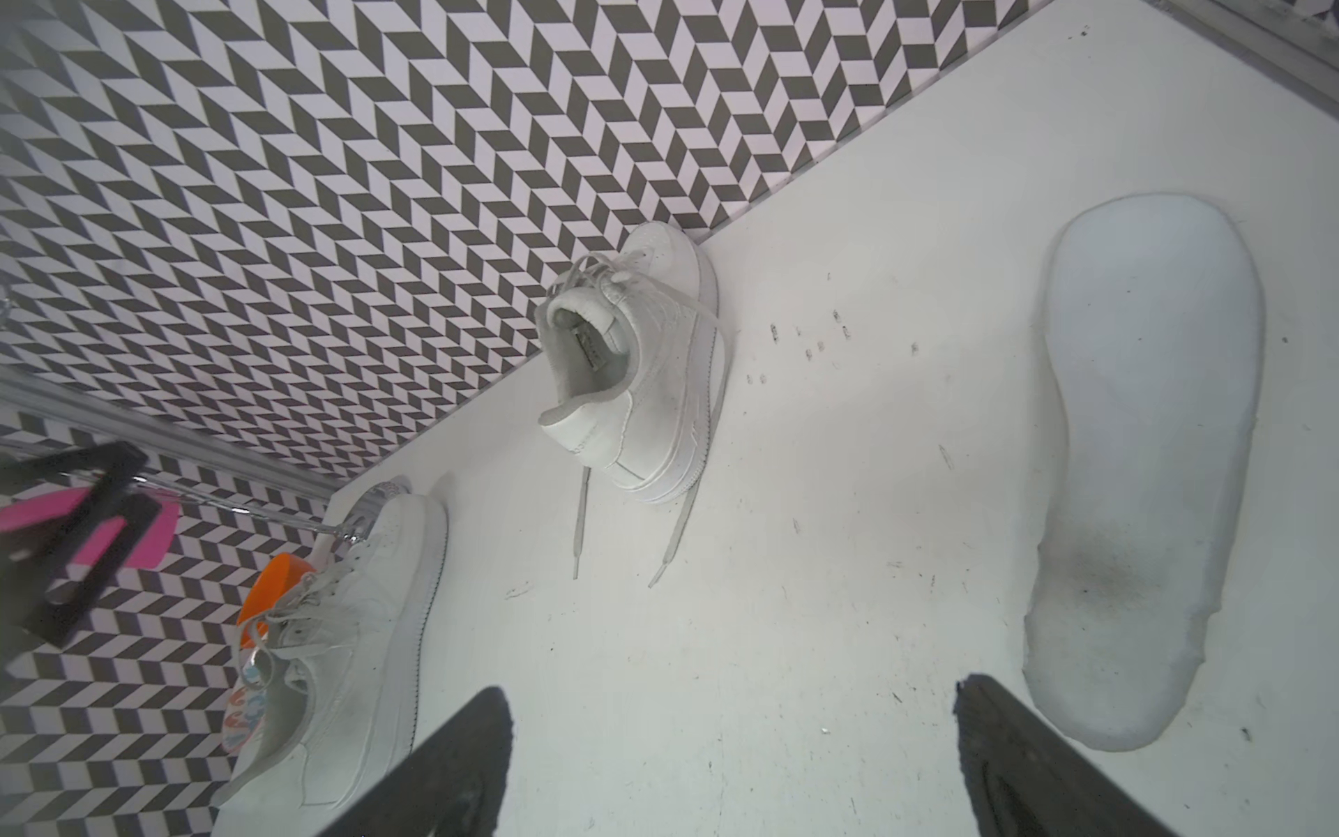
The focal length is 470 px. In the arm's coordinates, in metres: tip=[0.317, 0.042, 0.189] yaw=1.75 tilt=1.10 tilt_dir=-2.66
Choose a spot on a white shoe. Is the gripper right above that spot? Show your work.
White shoe: pixel (636, 378)
Where the gripper would land: (899, 732)
Error right in the picture ≈ -0.110 m
Error up in the picture ≈ 0.186 m
Picture right, in the arm's axes = (cos(yaw), sin(yaw)) = (cos(1.75), sin(1.75)) = (-0.178, 0.984)
Picture up, in the arm's axes = (-sin(yaw), cos(yaw)) = (-0.984, -0.178)
Move = error right × picture right + error up × picture up = -0.110 × (-0.178, 0.984) + 0.186 × (-0.984, -0.178) = (-0.163, -0.141) m
Target = tip + move = (0.317, 0.042) + (-0.163, -0.141) = (0.154, -0.099) m
Length of the move = √((-0.163)² + (-0.141)²) = 0.216 m
Lined up (within 0.02 m)? 0.216 ≥ 0.02, so no
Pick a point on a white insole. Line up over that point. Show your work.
White insole: pixel (1145, 465)
Where the gripper would land: (899, 732)
Error right in the picture ≈ 0.130 m
Error up in the picture ≈ 0.098 m
Picture right, in the arm's axes = (cos(yaw), sin(yaw)) = (cos(1.75), sin(1.75)) = (-0.178, 0.984)
Picture up, in the arm's axes = (-sin(yaw), cos(yaw)) = (-0.984, -0.178)
Move = error right × picture right + error up × picture up = 0.130 × (-0.178, 0.984) + 0.098 × (-0.984, -0.178) = (-0.120, 0.110) m
Target = tip + move = (0.317, 0.042) + (-0.120, 0.110) = (0.197, 0.152) m
Length of the move = √((-0.120)² + 0.110²) = 0.163 m
Lined up before the move (within 0.02 m)? 0.163 ≥ 0.02, so no
